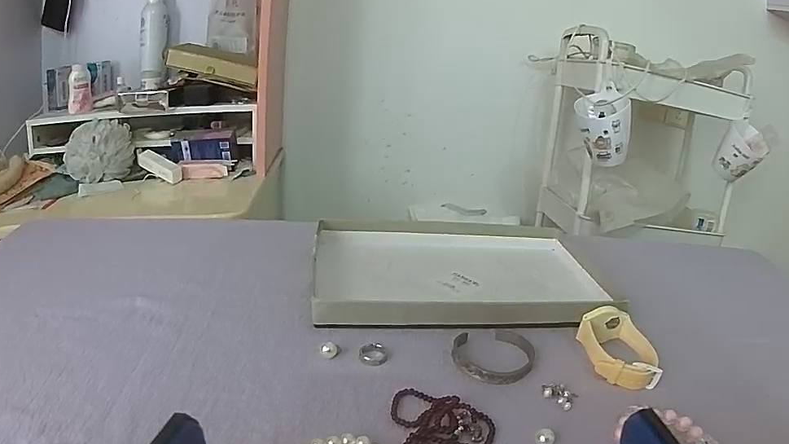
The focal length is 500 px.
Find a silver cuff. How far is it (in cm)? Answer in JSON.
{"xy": [492, 357], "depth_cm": 40.4}
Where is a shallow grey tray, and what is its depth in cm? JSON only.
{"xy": [459, 310], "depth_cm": 42.7}
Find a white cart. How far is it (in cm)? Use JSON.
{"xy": [646, 139], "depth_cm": 112.9}
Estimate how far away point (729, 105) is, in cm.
81.2
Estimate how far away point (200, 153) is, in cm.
78.7
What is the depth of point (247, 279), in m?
0.478
